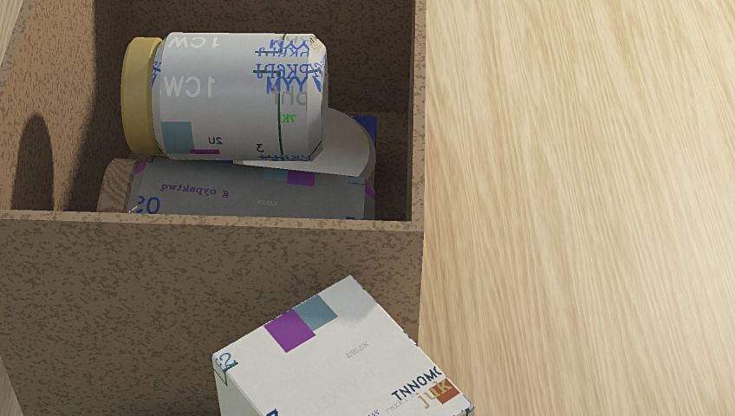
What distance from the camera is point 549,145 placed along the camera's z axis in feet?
2.818

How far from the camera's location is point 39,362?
601 mm

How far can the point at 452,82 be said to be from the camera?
0.901m

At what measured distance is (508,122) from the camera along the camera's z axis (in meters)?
0.874

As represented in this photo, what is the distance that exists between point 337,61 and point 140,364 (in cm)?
31.2

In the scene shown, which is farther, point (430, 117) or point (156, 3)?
point (430, 117)

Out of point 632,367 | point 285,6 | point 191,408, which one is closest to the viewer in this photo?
point 191,408

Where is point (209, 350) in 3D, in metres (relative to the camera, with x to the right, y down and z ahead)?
(-0.075, 0.067, 0.588)

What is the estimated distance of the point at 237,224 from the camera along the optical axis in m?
0.520

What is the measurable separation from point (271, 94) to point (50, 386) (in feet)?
0.598

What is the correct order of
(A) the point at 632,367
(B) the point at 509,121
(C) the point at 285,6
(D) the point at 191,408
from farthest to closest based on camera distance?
1. (B) the point at 509,121
2. (C) the point at 285,6
3. (A) the point at 632,367
4. (D) the point at 191,408

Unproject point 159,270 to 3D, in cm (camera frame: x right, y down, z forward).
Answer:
(-9.1, 2.7, 54.4)

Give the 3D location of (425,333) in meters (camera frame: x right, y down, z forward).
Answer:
(0.035, 0.076, 0.753)

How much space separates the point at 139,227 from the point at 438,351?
0.272 metres

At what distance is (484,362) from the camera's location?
2.424 ft

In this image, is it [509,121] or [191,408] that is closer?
[191,408]

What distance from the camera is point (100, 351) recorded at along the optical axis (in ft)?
1.942

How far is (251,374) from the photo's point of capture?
0.488 metres

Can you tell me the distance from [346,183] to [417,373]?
0.167 meters

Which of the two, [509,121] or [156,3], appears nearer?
[156,3]

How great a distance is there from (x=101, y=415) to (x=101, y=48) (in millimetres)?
240

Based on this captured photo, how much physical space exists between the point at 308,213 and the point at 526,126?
11.79 inches

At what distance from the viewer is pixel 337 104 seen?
87.1cm
